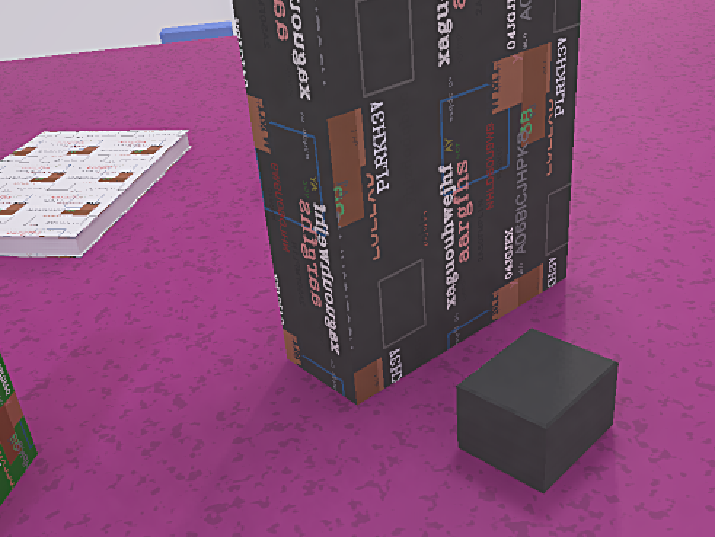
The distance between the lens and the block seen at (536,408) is 32 cm.
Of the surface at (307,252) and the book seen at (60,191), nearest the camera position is the surface at (307,252).
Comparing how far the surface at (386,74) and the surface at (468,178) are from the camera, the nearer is the surface at (386,74).
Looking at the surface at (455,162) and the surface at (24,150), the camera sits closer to the surface at (455,162).
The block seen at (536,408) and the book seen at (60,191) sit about 45 cm from each other.
